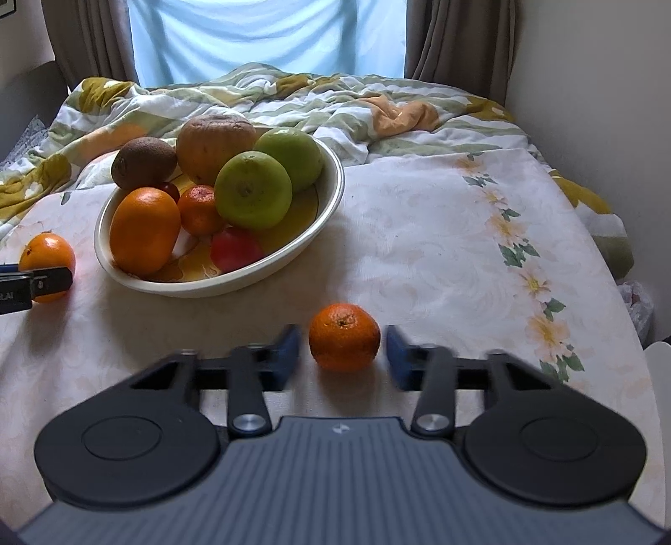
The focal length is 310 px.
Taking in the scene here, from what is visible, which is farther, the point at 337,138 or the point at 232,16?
the point at 232,16

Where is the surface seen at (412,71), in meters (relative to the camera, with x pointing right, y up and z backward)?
(0.318, 0.824, -1.167)

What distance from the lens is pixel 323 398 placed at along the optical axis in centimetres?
14.7

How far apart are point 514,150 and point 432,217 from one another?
16.9cm

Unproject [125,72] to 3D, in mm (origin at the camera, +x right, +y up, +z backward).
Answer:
(-1006, 876, -1005)

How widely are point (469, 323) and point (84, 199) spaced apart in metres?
0.406

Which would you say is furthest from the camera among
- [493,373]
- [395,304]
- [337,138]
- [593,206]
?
[337,138]

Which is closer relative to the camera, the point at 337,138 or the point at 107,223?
the point at 107,223

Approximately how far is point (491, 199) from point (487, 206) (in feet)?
0.048

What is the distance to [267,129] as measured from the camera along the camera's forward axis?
0.277 m

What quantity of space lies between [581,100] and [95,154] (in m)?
1.407

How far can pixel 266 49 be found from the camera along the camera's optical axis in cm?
116.6

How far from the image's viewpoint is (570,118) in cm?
67.8

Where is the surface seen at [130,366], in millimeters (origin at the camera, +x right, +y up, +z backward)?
(-128, -66, -151)

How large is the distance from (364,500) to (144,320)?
0.621 ft

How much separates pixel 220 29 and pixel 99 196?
4.254 ft

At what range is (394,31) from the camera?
44.15 inches

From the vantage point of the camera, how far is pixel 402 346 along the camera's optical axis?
4.17 inches

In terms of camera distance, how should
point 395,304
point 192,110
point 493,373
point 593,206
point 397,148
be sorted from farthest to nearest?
point 192,110 > point 397,148 > point 593,206 > point 395,304 > point 493,373

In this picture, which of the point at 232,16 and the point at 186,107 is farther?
the point at 232,16

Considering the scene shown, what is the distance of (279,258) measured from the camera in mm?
165

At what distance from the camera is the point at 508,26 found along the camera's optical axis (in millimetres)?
829

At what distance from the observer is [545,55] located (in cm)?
70.9
